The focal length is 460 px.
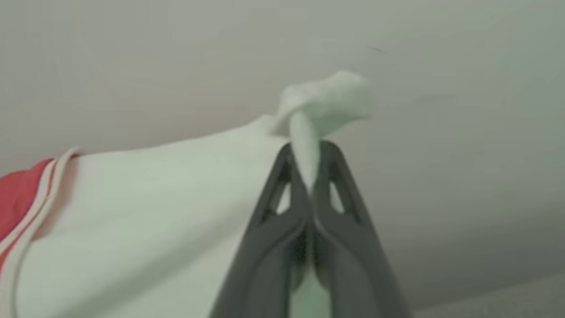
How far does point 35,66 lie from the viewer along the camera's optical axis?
29.4 centimetres

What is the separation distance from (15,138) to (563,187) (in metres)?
0.45

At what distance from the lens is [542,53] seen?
30.7cm

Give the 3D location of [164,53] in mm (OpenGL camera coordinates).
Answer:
(-77, 70, -294)

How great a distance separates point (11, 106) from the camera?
0.31 metres

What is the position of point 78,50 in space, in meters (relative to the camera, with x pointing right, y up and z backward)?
(-0.131, 0.070, -0.289)

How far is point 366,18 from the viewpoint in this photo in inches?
11.25

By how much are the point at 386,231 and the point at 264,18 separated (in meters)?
0.23

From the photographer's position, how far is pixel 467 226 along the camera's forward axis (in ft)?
1.34

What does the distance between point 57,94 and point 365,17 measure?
0.21 metres

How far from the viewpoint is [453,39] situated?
29.8 centimetres

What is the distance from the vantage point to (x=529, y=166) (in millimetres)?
371

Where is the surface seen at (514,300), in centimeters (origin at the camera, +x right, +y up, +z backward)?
(15.1, -9.2, -28.9)

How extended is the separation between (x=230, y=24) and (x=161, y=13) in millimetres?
43

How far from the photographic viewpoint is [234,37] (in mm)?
290

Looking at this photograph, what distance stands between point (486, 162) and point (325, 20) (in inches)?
7.36

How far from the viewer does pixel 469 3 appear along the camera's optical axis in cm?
28.3
